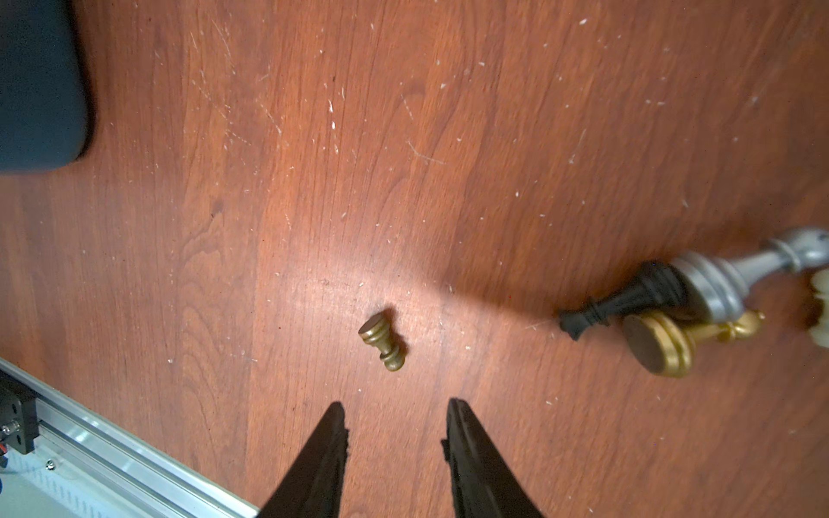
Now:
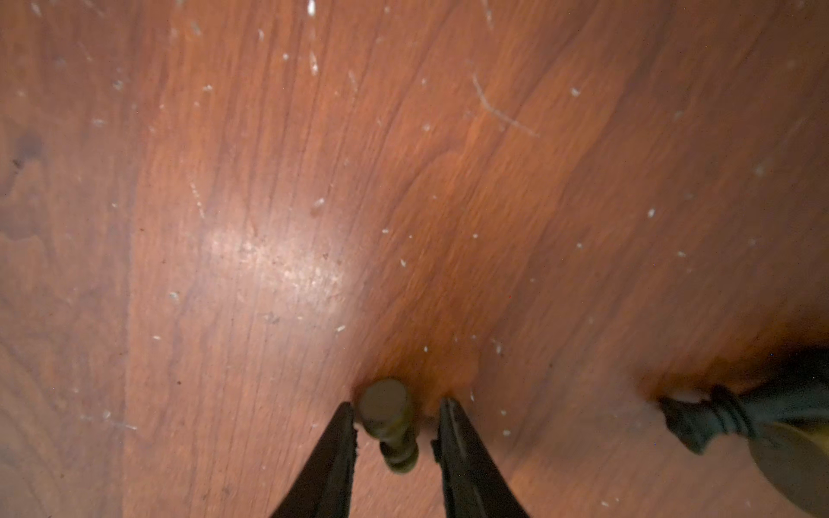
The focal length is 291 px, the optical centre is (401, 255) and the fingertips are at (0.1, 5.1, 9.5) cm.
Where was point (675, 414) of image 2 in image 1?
[561, 319]
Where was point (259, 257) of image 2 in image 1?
[317, 247]
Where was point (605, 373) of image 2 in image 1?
[519, 297]
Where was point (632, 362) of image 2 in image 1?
[534, 288]
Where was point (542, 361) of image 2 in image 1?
[478, 293]
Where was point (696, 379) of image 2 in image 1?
[580, 295]
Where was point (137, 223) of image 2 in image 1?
[261, 237]
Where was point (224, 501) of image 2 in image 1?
[304, 412]
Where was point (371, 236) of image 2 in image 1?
[371, 228]
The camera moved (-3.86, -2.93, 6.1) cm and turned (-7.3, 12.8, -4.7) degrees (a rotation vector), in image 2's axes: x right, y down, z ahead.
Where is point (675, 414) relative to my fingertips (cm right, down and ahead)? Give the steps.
In image 1: (561, 319)
Lens distortion: small
With the camera's turn undone = (561, 319) rotated by (7.3, -12.8, 4.7) degrees = (479, 286)
Parallax in x = 479 − 675 = -196 px
Pixels from centre = 479 − 401 = 78 px
Depth = (focal length × move right − pixels from centre × move ahead) / parallax = (291 × (-3.86) − 78 × 6.1) / (-196) = (-1123.26 − 475.8) / (-196) = -1599.06 / (-196) = 8.2 cm
Right of the camera ≈ 7.7 cm
Down from the camera ≈ 4.2 cm
Offset = (right, down, depth) − fingertips = (7.7, 4.2, 8.2) − (0.1, 5.1, 9.5) = (7.6, -0.9, -1.3) cm
Between the fingers? no
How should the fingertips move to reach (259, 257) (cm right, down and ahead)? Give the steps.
In image 1: (317, 247)
Lens distortion: small
With the camera's turn undone = (317, 247) rotated by (7.3, -12.8, 4.7) degrees = (241, 196)
Parallax in y = 196 − 257 = -61 px
Pixels from centre = 196 − 255 = -59 px
Depth = (focal length × move down − pixels from centre × move ahead) / parallax = (291 × (-2.93) − (-59) × 6.1) / (-61) = (-852.63 − (-359.9)) / (-61) = -492.73 / (-61) = 8.1 cm
Right of the camera = (x − centre x) × depth / focal length = (259 − 401) × 8.1 / 291 = -4.0 cm
Down from the camera = (y − centre y) × depth / focal length = (257 − 255) × 8.1 / 291 = 0.1 cm
Offset = (right, down, depth) − fingertips = (-4.0, 0.1, 8.1) − (0.1, 5.1, 9.5) = (-4.1, -5.0, -1.4) cm
Between the fingers? no
